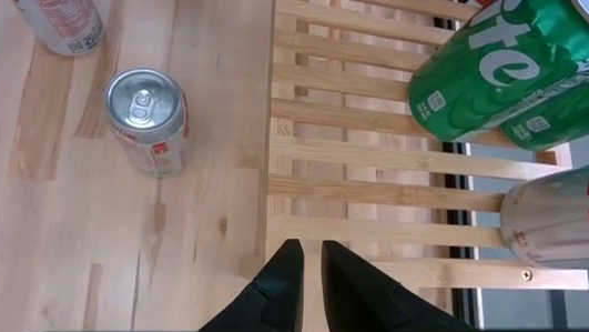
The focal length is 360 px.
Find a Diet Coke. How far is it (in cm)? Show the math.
Pixel: (576, 223)
Opposite edges: (568, 170), (580, 268)
Span in the image = √((580 − 568)² + (268 − 170)²) = 99 px
Physical span ≈ 6.1 cm
Distance from the camera = focal length × physical span / span in the image = 360 × 6.1 / 99 = 22.2 cm
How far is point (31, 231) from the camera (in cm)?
34.7
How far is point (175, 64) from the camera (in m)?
0.411
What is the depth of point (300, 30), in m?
0.263
